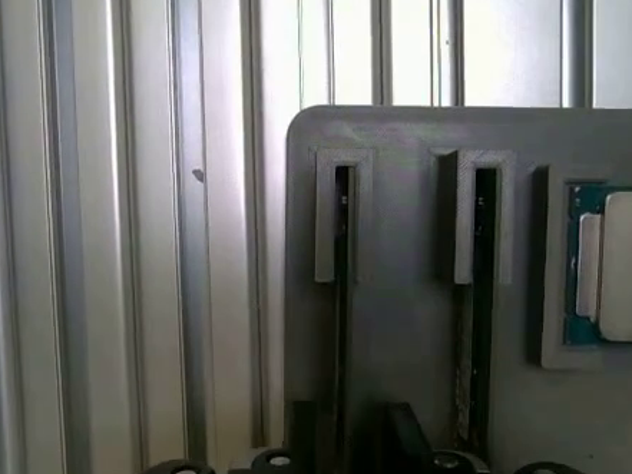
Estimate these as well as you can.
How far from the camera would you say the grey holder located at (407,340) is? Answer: Looks like 171 millimetres.
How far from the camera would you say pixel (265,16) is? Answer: Looks like 176 millimetres.
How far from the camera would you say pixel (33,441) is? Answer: Looks like 182 millimetres.
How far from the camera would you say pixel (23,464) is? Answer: Looks like 182 millimetres.
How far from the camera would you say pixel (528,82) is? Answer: Looks like 176 millimetres.
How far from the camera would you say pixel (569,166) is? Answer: Looks like 161 millimetres.
